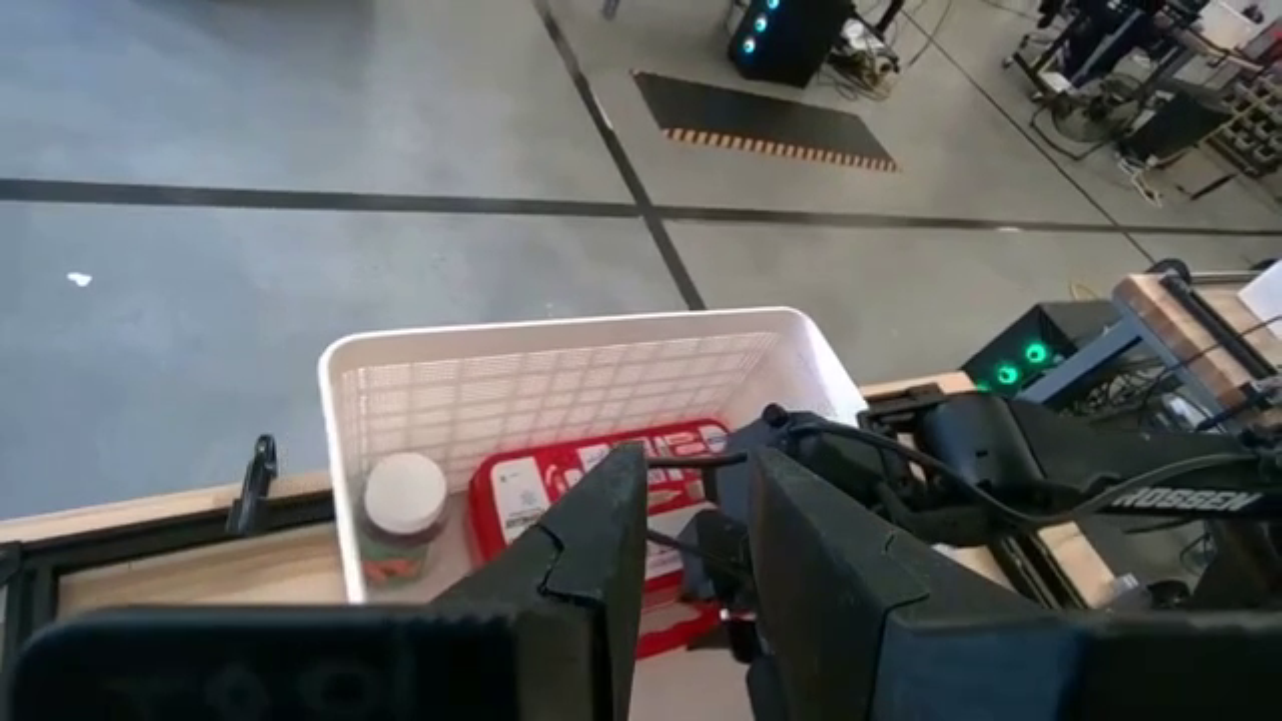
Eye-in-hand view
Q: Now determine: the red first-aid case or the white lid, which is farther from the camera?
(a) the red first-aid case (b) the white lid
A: a
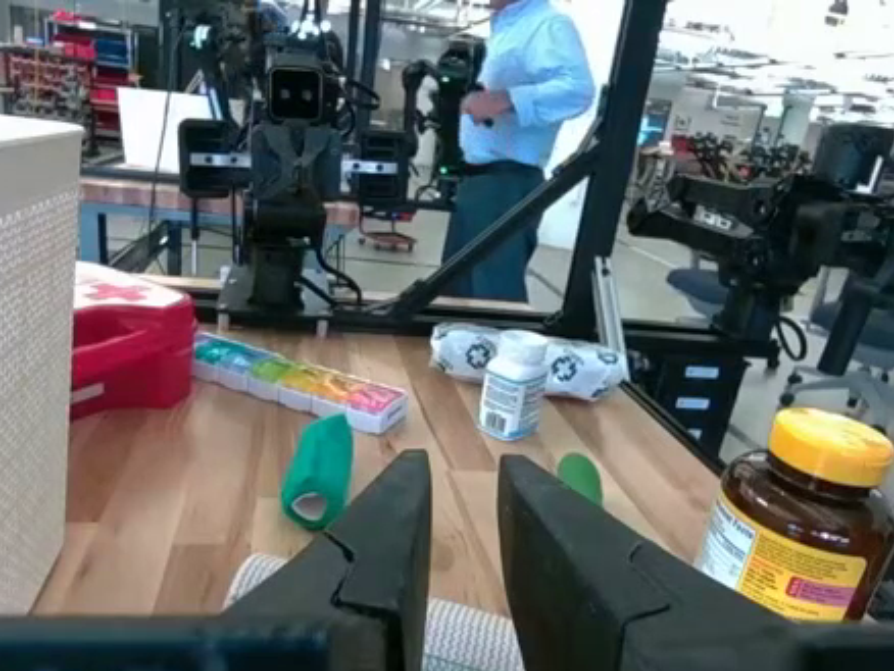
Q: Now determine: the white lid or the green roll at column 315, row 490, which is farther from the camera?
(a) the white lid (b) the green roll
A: a
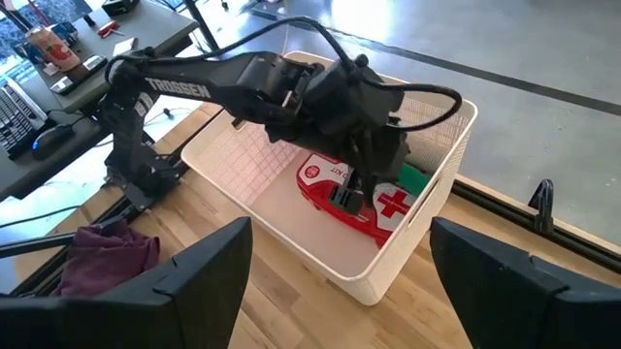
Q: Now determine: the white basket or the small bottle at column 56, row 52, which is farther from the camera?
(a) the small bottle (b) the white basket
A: a
